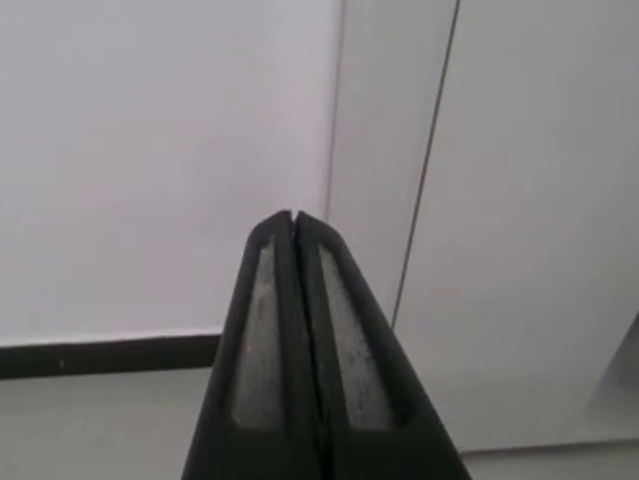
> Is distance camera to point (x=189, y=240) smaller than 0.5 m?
No.
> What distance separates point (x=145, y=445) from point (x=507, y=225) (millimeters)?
634 mm.
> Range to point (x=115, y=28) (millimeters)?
707 mm.
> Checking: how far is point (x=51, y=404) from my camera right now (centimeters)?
95.4 cm.
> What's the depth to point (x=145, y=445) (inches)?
36.6 in.
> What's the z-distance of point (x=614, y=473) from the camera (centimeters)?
101.0 cm.
